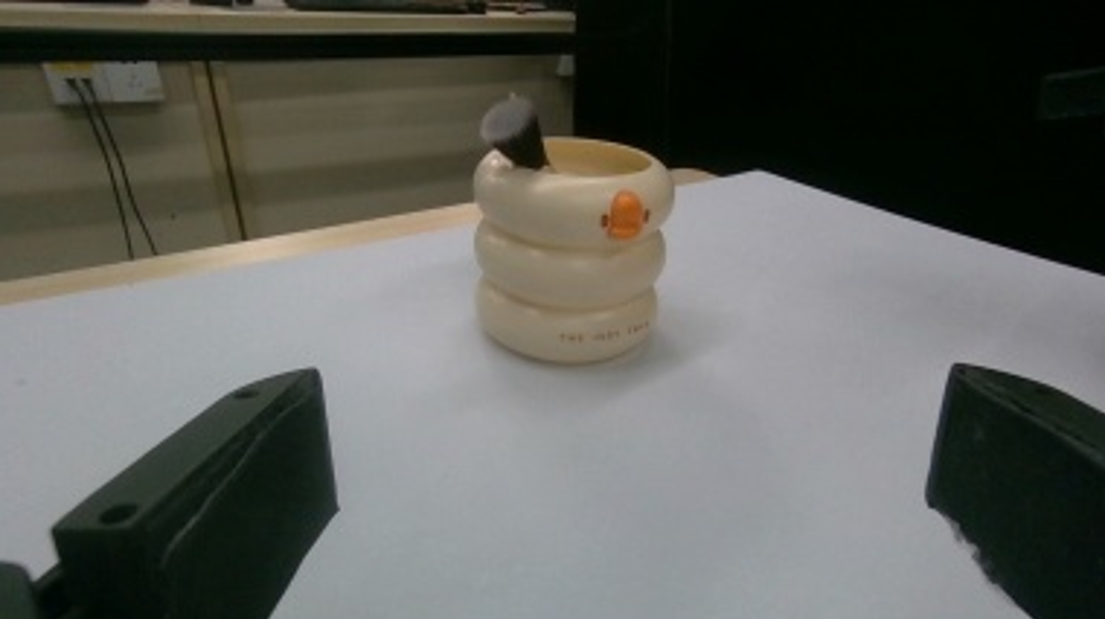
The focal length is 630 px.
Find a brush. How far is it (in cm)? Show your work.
Location: (510, 123)
Opposite edges: (503, 102), (518, 164)
Size in the image = √((518 − 503)² + (164 − 102)²) = 64 px
Physical size ≈ 2.9 cm
Depth = focal length × physical size ÷ size in the image = 630 × 2.9 ÷ 64 = 28.5 cm
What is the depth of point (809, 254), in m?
0.495
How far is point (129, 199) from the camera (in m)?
1.265
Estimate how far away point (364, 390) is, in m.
0.303
